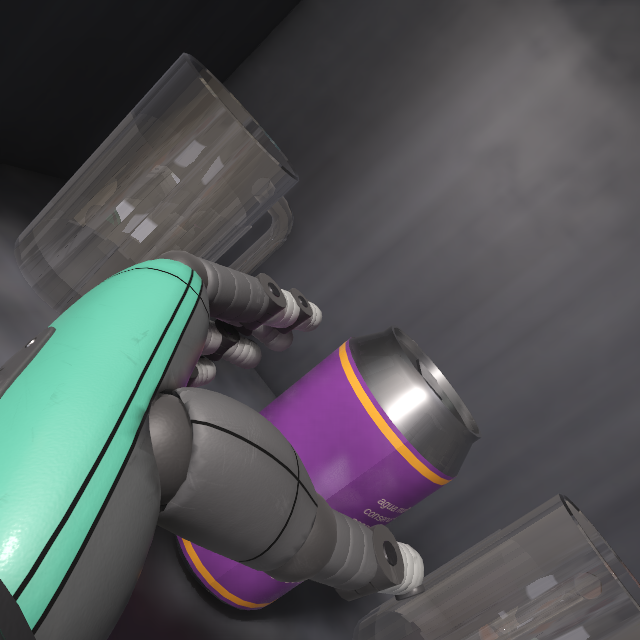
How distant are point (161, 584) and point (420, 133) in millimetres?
296

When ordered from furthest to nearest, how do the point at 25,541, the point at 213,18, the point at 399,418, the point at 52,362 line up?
the point at 213,18 > the point at 399,418 > the point at 52,362 > the point at 25,541

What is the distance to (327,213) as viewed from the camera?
0.350 metres

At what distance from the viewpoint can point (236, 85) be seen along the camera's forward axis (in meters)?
0.358

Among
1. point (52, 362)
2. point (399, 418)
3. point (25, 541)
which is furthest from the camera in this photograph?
point (399, 418)

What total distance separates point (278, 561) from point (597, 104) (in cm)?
32.4

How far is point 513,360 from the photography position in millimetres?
328

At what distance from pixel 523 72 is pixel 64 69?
0.270 metres

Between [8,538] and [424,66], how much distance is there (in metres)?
0.345

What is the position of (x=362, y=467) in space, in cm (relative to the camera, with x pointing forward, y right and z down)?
(16.7, 1.4, 5.0)

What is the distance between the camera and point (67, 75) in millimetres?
264

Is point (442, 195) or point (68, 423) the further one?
point (442, 195)

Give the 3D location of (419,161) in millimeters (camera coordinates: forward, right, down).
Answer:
(332, 67, -107)

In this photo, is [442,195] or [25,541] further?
[442,195]

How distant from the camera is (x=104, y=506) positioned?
7.5 centimetres

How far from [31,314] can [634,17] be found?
0.373 meters

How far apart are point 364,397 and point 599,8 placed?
29.7 cm

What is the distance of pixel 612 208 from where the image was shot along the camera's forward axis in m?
0.307

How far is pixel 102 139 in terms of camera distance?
1.061 ft

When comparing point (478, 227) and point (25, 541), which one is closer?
point (25, 541)

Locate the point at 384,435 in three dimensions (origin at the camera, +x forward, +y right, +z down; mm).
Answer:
(164, 22, 39)

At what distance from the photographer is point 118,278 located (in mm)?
121

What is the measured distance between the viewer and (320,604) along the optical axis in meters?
0.248
